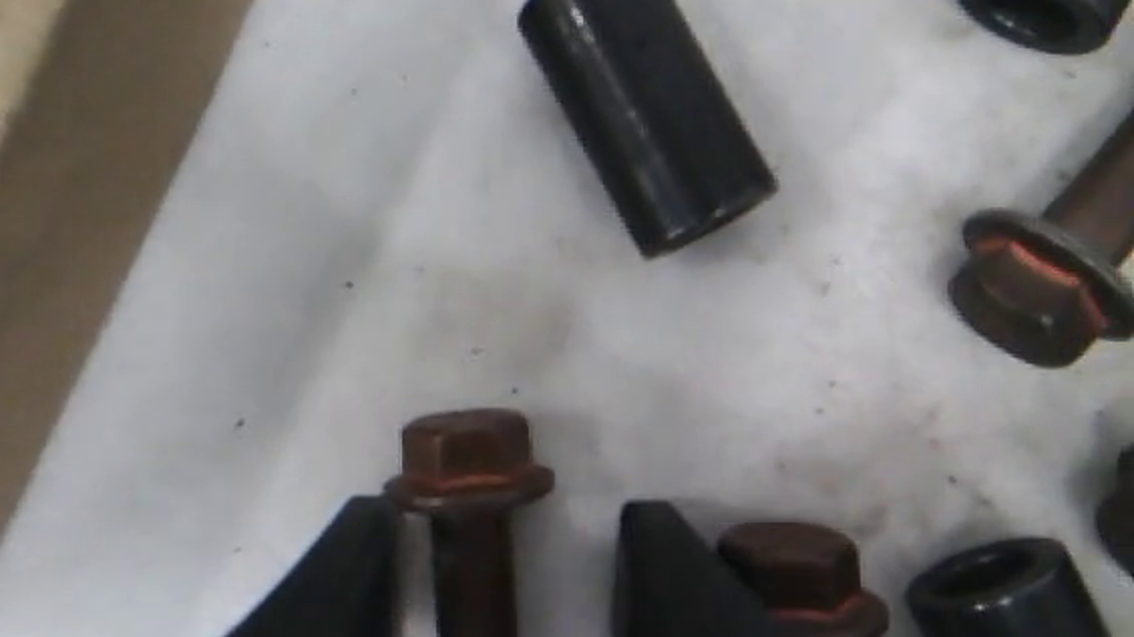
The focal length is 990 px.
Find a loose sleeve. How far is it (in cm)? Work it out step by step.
Position in the image: (648, 99)
Opposite edges: (578, 133), (706, 62)
Apparent size = √((706 - 578)² + (133 - 62)²) = 146 px
Actual size ≈ 1.6 cm
Depth = focal length · actual size / apparent size = 990 · 1.6 / 146 = 10.8 cm
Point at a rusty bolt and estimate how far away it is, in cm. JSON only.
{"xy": [477, 621], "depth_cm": 11.3}
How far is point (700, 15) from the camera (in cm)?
12.8
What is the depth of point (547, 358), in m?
0.128
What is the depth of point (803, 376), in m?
0.124
